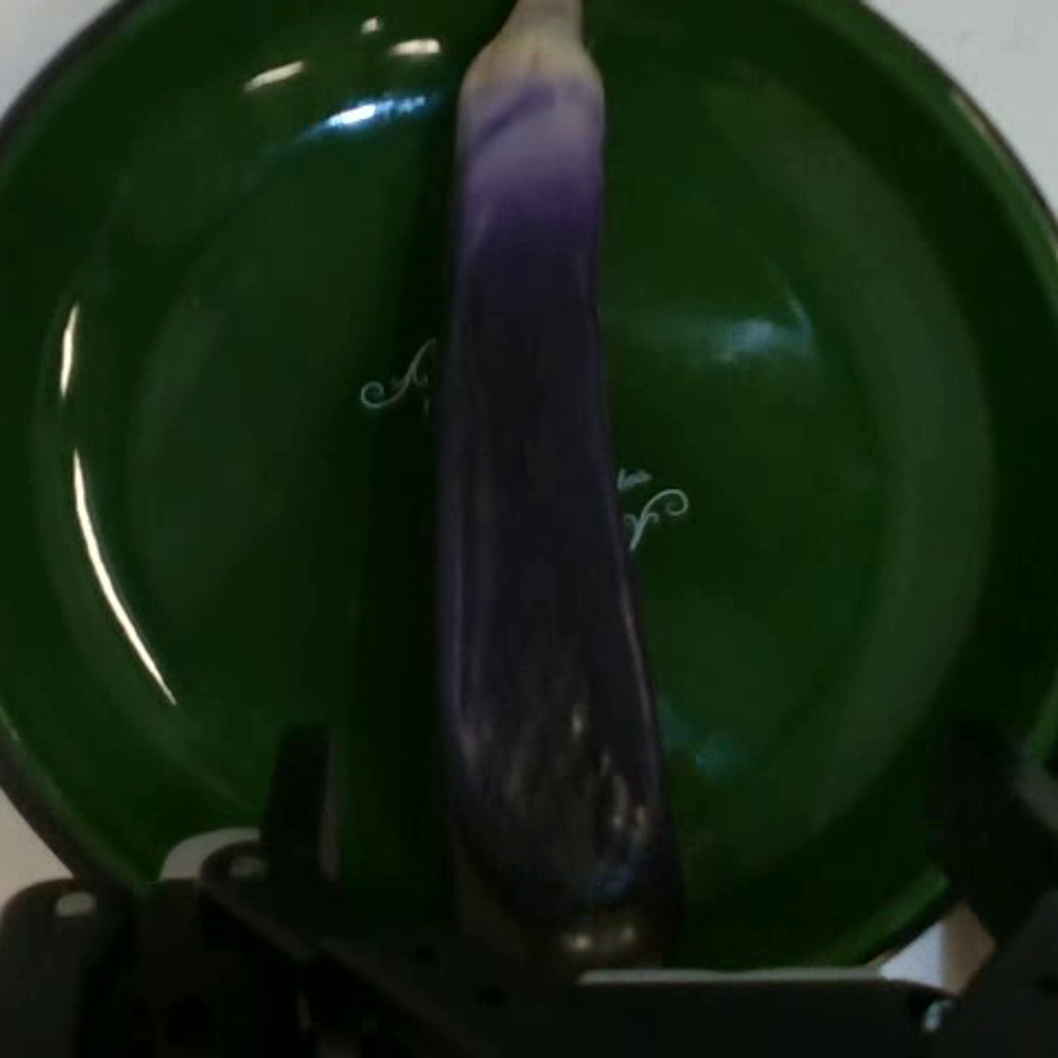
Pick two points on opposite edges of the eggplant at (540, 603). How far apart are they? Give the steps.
Actual size ≈ 17.3 cm
Edges: (487, 48), (575, 963)
Apparent size = √((575 − 487)² + (963 − 48)²) = 919 px
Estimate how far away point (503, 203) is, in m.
0.250
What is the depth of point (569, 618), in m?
0.220
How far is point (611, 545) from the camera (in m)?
0.225
